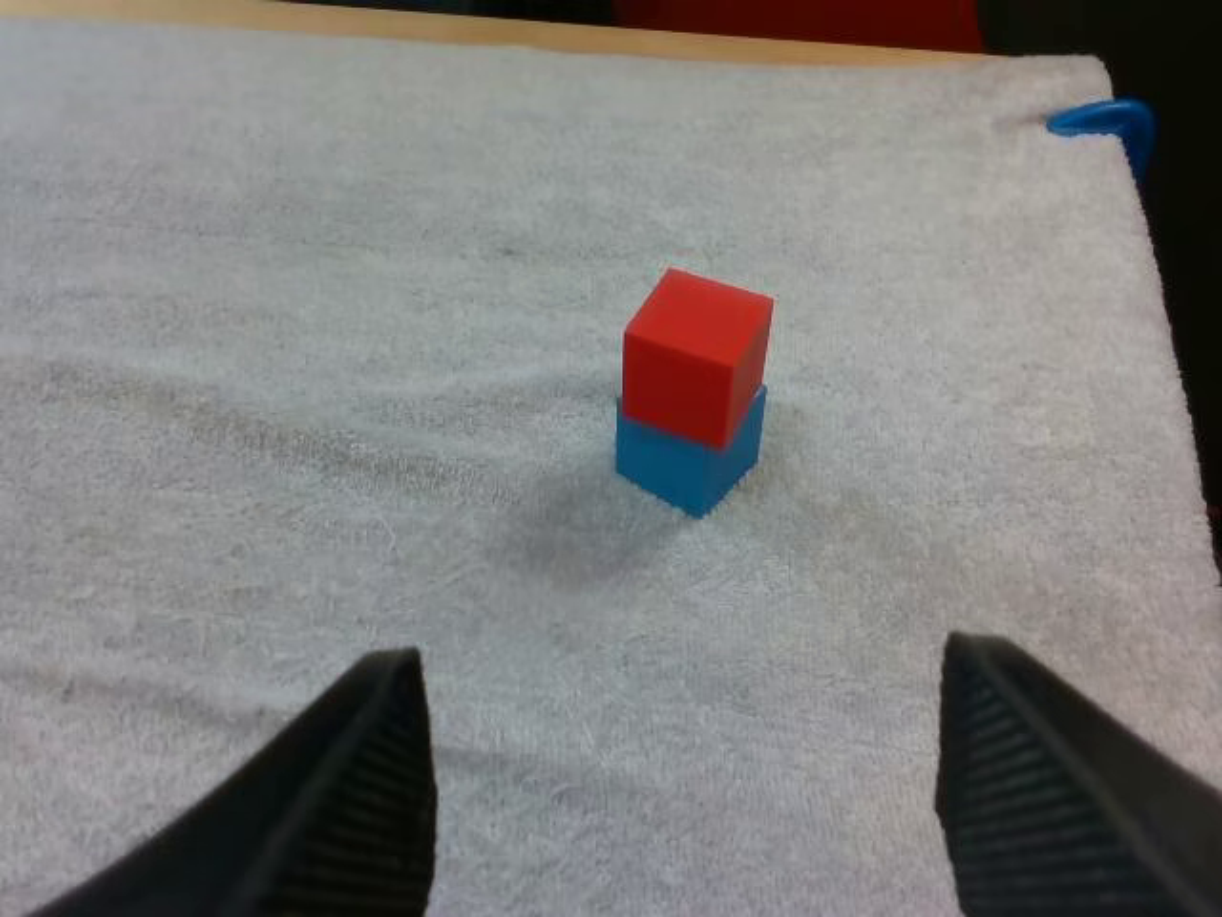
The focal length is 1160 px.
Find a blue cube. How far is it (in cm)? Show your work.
Pixel: (684, 472)
Edge pixels: (618, 466), (758, 448)
Span in the image = √((758 − 618)² + (466 − 448)²) = 141 px
Physical span ≈ 5.4 cm
Depth = focal length × physical span / span in the image = 1160 × 5.4 / 141 = 44.4 cm
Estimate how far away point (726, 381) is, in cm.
38.2
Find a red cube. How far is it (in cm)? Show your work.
Pixel: (697, 335)
Edge pixels: (671, 432), (715, 282)
Span in the image = √((715 − 671)² + (432 − 282)²) = 156 px
Physical span ≈ 5.4 cm
Depth = focal length × physical span / span in the image = 1160 × 5.4 / 156 = 40.2 cm
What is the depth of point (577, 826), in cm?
35.2
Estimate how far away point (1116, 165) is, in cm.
60.1
